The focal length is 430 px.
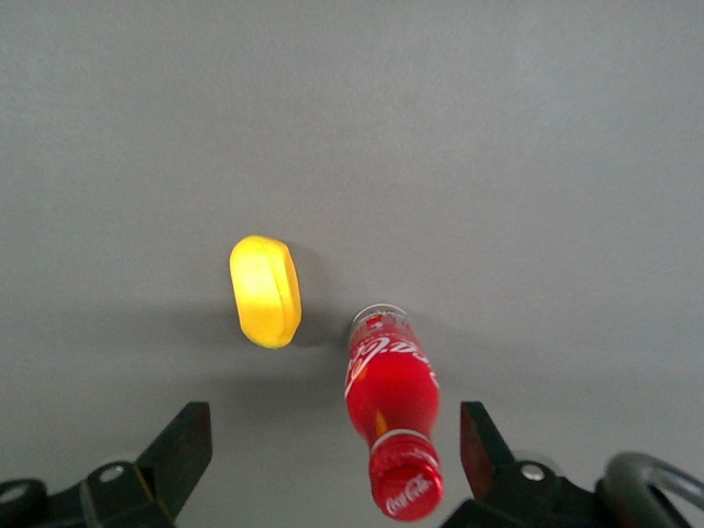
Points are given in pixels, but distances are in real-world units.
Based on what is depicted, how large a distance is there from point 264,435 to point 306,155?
224 mm

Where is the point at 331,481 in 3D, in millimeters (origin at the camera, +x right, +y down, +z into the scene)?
(-21, 180, 351)

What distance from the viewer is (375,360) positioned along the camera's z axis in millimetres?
210

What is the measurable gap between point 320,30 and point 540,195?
0.200 meters

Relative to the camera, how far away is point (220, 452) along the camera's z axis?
0.343 metres

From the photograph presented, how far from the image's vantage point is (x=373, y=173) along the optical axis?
31.3 cm

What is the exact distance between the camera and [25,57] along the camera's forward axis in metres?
0.291

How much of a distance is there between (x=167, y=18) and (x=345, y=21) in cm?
12.3

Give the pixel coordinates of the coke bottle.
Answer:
(393, 410)

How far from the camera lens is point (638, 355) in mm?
342

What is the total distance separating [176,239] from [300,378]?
0.144 meters

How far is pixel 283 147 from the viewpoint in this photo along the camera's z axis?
30.8 cm

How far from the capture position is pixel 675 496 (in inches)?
14.30

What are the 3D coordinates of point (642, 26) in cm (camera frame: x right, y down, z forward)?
(20.5, -17.0, 30.1)

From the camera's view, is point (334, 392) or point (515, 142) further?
point (334, 392)

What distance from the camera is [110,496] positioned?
9.0cm

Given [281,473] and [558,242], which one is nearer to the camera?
[558,242]

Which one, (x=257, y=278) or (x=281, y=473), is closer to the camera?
(x=257, y=278)
